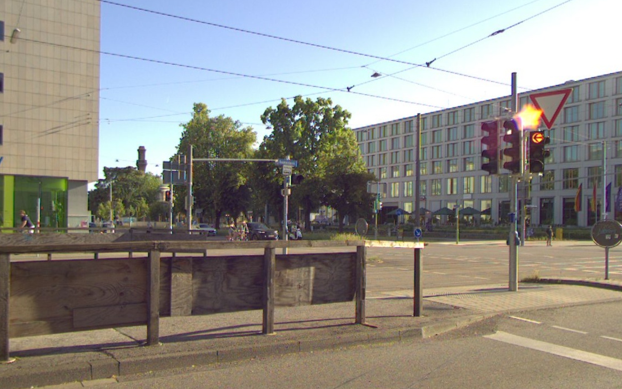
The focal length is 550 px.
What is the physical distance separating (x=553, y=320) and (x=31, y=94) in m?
36.4

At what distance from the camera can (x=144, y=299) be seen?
18.2 ft

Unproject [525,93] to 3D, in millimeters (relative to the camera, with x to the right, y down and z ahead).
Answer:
(4238, -1916, 11425)

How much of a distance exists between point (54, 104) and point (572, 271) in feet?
109

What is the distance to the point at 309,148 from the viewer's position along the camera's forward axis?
2665 inches

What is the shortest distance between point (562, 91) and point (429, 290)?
4565 millimetres

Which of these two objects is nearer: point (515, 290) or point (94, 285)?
point (94, 285)

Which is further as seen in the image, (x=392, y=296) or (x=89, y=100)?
(x=89, y=100)

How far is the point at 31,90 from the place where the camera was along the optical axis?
35.8 m

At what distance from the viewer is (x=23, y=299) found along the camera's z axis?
493 centimetres

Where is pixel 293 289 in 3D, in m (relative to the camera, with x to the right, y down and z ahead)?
(-0.23, 1.13, 6.72)

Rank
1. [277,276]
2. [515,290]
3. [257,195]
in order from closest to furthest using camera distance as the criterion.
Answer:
[277,276]
[515,290]
[257,195]

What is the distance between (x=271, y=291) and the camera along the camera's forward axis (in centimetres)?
649

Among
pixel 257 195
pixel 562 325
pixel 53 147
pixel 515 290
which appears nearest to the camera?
pixel 562 325

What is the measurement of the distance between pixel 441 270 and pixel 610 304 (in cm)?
650

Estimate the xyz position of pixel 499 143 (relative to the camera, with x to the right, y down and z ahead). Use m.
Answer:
(4.02, -1.04, 12.24)

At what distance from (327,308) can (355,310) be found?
3.51ft

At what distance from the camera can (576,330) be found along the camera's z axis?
7.71 m

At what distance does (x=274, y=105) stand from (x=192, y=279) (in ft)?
205

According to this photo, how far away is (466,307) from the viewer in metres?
8.85

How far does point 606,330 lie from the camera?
7.77 meters

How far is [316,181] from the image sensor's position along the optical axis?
204ft

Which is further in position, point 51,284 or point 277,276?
point 277,276
